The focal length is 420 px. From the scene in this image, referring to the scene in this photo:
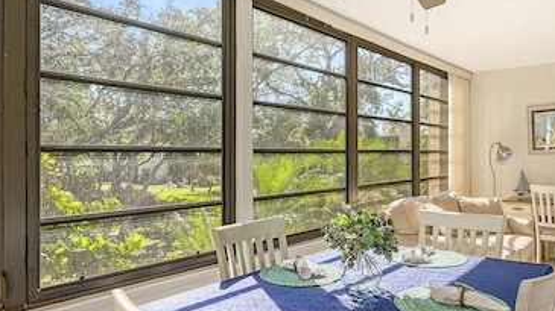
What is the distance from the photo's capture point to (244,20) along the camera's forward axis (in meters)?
2.85

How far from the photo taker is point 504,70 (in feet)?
17.7

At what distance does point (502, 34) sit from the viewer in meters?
3.92

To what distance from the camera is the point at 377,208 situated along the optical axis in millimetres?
4055

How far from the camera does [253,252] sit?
85.2 inches

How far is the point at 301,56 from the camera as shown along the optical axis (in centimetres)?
340

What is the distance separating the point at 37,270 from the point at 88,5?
4.29ft

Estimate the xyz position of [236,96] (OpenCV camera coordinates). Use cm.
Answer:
(-26, -39, 279)

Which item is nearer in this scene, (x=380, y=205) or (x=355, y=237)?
(x=355, y=237)

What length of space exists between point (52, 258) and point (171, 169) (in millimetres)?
743

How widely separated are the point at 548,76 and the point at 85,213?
17.7ft

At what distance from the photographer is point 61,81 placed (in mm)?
2086

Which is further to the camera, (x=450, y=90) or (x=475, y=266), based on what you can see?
(x=450, y=90)

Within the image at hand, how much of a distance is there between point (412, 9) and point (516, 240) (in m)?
2.19

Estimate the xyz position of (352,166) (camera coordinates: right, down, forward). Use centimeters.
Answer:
(69, 10, 375)

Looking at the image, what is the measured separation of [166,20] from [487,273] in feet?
7.16

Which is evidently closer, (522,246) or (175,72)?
(175,72)

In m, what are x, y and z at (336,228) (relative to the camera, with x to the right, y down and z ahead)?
(0.26, 0.31, 1.77)

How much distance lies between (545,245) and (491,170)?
47.8 inches

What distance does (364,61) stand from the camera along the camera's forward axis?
13.3ft

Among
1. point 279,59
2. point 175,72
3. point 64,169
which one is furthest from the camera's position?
point 279,59

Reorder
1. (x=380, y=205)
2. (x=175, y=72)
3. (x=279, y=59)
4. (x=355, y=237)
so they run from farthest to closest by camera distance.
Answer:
1. (x=380, y=205)
2. (x=279, y=59)
3. (x=175, y=72)
4. (x=355, y=237)

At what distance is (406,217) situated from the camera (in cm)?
372
